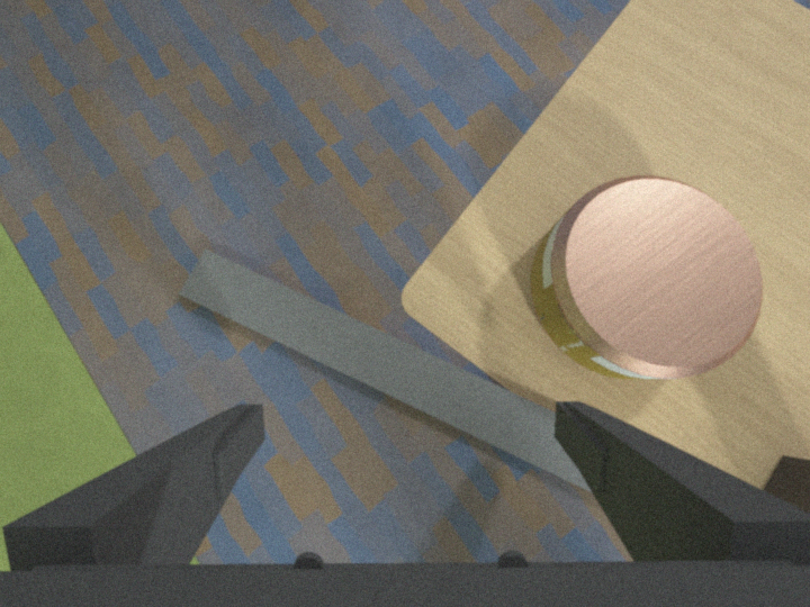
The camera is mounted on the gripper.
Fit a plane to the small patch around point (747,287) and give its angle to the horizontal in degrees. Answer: 0
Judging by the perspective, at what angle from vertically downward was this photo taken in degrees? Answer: 12
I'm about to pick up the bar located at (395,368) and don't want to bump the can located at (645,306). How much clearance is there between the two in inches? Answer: 0.9
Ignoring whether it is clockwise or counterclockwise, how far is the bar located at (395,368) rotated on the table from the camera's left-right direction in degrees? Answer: 25
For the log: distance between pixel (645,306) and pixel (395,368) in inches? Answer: 4.1
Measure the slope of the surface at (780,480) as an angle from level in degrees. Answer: 90
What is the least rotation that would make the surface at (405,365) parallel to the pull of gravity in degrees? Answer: 90
